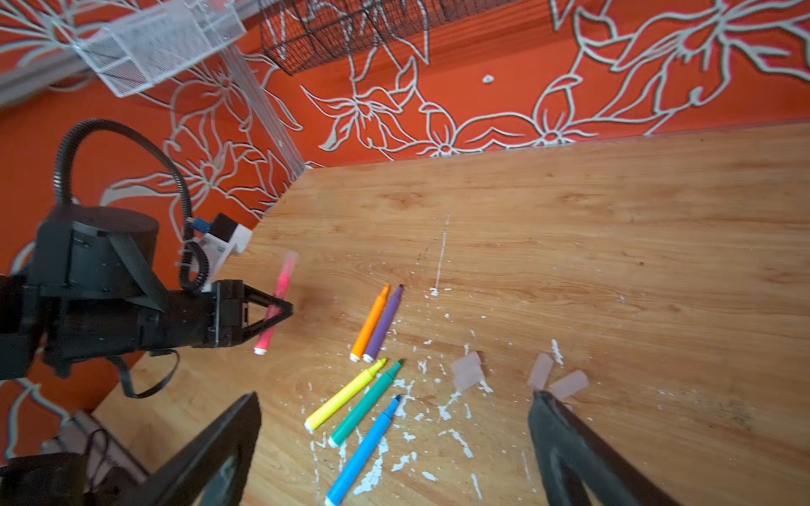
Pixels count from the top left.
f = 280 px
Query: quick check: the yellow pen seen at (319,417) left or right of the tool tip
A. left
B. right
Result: A.
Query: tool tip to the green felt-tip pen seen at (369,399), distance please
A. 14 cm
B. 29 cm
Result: B.
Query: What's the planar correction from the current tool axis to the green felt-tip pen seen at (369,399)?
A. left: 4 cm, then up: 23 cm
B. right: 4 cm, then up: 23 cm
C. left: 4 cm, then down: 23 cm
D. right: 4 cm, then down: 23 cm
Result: C.
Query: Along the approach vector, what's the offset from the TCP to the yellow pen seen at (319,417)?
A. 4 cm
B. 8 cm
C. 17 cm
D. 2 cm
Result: C.
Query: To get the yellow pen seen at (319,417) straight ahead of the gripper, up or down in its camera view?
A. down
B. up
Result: A.
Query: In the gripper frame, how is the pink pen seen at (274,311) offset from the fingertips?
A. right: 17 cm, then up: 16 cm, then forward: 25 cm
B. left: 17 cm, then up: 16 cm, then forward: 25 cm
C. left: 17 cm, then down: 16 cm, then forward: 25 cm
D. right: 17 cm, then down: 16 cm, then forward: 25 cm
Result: C.
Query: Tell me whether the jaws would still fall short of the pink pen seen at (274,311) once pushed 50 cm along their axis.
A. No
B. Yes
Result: A.
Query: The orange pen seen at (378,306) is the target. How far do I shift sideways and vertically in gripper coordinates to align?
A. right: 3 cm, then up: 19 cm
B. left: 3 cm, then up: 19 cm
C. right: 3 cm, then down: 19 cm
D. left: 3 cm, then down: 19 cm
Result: D.
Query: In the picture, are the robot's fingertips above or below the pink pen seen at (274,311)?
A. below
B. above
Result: A.
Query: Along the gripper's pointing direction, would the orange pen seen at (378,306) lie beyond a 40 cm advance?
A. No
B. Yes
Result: A.
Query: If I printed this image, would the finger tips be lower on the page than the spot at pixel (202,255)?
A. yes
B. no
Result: A.
